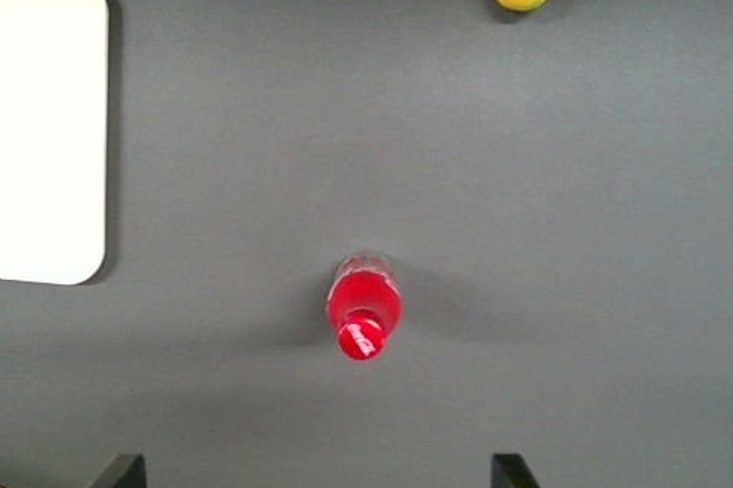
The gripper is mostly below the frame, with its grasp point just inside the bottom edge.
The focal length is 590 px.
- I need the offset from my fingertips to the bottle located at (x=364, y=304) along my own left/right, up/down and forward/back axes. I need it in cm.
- right: 1.8 centimeters, up: 0.2 centimeters, forward: 20.5 centimeters
